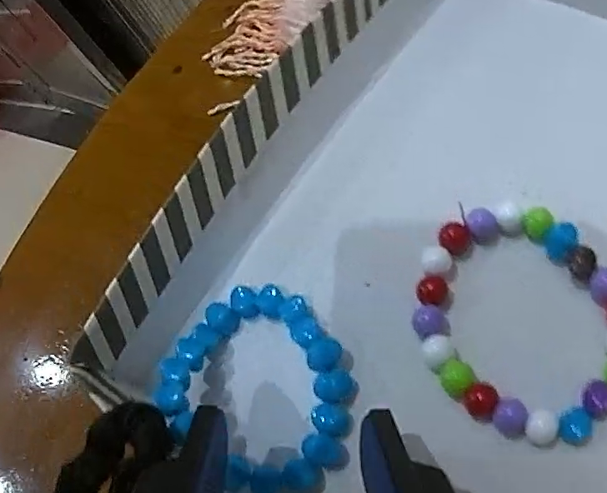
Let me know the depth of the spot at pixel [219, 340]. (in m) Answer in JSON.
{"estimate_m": 0.164}
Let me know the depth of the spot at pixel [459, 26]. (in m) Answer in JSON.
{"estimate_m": 0.191}
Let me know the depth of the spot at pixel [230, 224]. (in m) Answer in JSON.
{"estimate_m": 0.171}
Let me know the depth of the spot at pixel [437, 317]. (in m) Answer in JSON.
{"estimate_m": 0.139}
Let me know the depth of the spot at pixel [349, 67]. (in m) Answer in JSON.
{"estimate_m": 0.183}
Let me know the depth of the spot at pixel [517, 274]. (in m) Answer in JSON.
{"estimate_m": 0.141}
